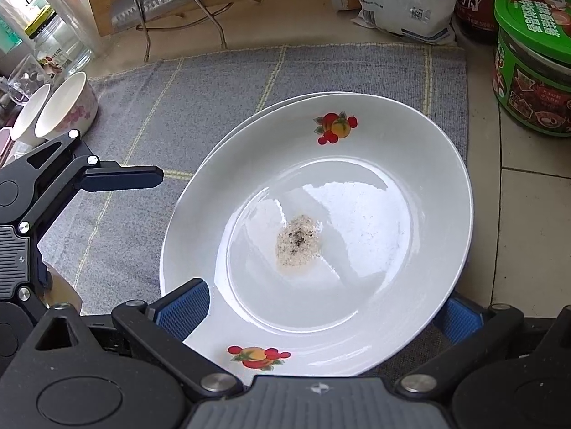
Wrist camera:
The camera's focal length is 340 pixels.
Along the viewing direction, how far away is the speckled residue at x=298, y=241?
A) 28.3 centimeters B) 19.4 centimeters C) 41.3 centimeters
B
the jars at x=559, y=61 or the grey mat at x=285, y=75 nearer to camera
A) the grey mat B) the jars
B
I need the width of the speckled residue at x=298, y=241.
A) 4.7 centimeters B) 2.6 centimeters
B
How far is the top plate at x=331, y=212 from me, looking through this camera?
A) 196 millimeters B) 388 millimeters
A
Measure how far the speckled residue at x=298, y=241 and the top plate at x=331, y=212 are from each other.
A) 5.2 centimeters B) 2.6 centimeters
B
